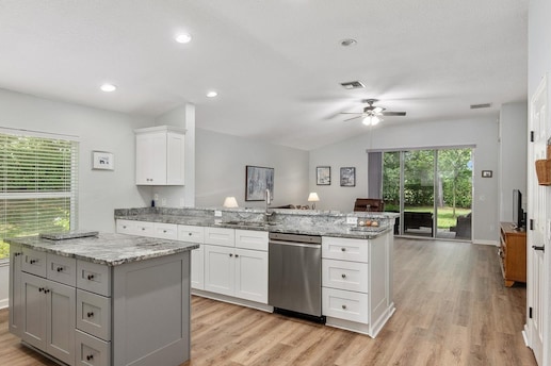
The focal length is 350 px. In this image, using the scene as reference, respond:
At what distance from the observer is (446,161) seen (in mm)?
7976

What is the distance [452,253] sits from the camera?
6.44 m

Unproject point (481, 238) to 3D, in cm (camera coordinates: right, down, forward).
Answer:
(460, 125, 744)

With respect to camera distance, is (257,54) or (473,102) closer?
(257,54)

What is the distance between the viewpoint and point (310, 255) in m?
3.28

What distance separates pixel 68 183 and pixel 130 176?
2.64ft

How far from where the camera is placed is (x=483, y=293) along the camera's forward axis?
162 inches

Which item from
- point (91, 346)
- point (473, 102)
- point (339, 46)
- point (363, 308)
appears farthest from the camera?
point (473, 102)

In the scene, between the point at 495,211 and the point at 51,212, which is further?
the point at 495,211

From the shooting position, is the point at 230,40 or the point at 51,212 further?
the point at 51,212

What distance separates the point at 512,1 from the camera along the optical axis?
8.89 feet

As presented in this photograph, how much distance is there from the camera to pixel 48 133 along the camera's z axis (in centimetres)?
444

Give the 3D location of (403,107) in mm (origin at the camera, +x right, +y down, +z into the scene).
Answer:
(2486, -1455, 6572)

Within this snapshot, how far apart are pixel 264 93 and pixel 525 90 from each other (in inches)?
165

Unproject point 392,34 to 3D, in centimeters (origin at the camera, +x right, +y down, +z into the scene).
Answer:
(115, -145, 332)

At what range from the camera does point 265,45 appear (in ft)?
12.0

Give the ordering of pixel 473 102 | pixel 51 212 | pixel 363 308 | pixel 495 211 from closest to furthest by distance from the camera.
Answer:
pixel 363 308
pixel 51 212
pixel 473 102
pixel 495 211

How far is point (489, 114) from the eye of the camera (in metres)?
7.22

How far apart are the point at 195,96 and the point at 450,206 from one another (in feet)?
20.5

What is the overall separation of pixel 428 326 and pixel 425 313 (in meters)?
0.34

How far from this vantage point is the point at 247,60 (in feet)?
13.1

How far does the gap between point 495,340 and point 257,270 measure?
2.27 metres

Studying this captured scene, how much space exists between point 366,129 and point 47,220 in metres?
6.95
